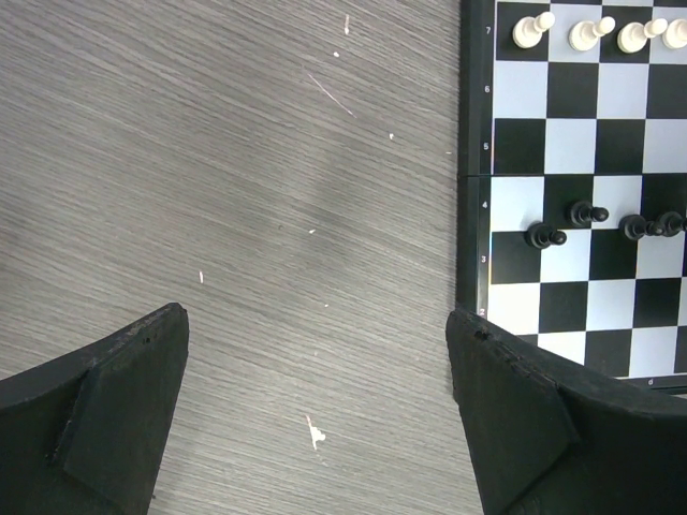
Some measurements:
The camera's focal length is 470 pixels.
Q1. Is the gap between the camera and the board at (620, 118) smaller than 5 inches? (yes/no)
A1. no

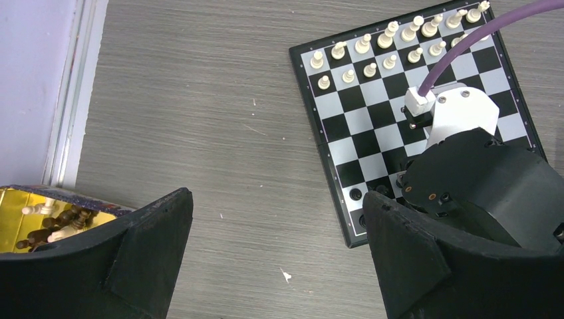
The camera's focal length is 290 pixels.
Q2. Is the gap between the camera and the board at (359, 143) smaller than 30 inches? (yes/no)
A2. yes

